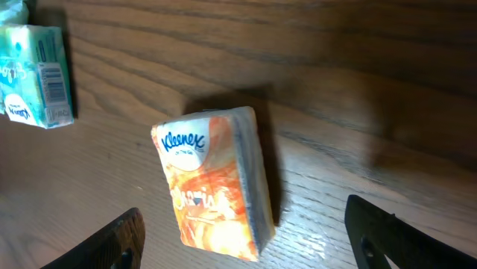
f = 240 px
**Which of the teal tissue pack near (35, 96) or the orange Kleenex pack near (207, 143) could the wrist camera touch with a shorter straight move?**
The orange Kleenex pack.

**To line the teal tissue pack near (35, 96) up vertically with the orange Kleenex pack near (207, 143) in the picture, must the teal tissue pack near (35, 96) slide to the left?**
No.

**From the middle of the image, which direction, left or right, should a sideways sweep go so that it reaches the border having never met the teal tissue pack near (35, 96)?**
Right.

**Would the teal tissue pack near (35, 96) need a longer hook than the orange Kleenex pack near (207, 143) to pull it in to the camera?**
Yes.

